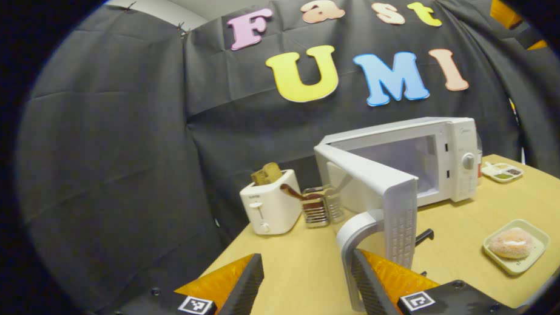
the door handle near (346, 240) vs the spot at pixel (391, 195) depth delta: 0.02 meters
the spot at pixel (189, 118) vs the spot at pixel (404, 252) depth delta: 0.86 meters
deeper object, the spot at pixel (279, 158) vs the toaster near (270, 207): the spot at pixel (279, 158)
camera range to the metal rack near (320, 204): 0.54 meters
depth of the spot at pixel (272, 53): 0.92 meters
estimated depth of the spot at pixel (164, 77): 0.84 meters
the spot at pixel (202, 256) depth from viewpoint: 0.80 meters
